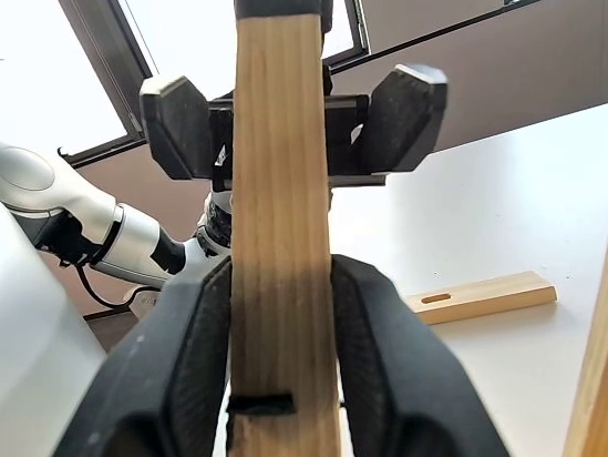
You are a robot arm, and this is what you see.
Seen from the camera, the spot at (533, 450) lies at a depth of 237 mm.
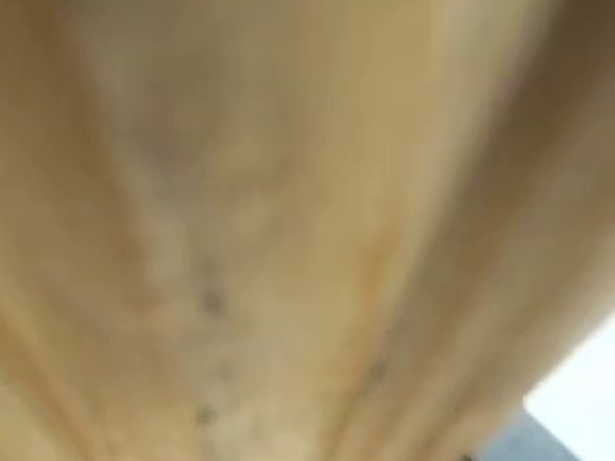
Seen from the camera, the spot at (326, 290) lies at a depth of 55 mm.
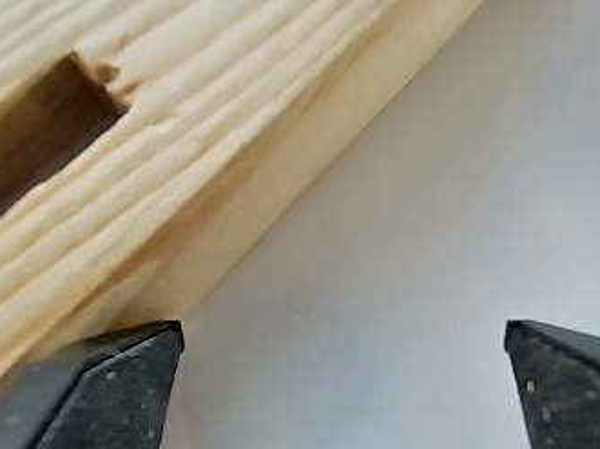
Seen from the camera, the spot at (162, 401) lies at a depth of 88 mm.
